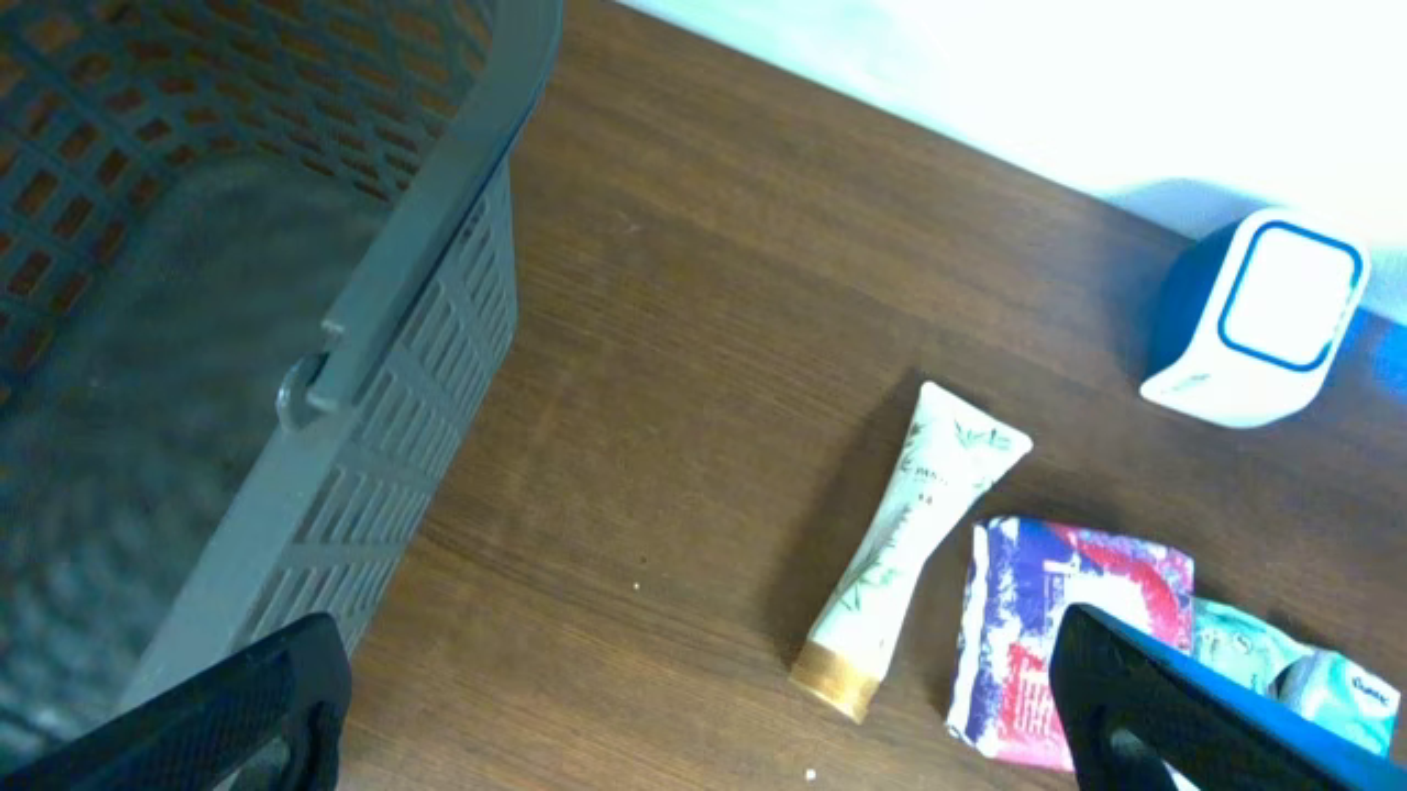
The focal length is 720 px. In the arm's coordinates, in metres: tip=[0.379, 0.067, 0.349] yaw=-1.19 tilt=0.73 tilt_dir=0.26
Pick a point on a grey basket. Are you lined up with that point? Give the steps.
Grey basket: pixel (260, 297)
Going straight down, the gripper lands at: (640, 603)
Gap right in the picture ~ -0.234 m
Gap up in the picture ~ 0.175 m
Picture right, in the arm's axes = (cos(yaw), sin(yaw)) = (cos(-1.19), sin(-1.19)) = (0.372, -0.928)
Picture up, in the arm's axes = (-sin(yaw), cos(yaw)) = (0.928, 0.372)
Move = gap right * picture right + gap up * picture up = -0.234 * (0.372, -0.928) + 0.175 * (0.928, 0.372) = (0.075, 0.282) m
Goal = tip + move = (0.379, 0.067) + (0.075, 0.282) = (0.454, 0.349) m
Distance to move = sqrt(0.075**2 + 0.282**2) = 0.292 m
Lined up (within 0.02 m)? 0.292 >= 0.02, so no
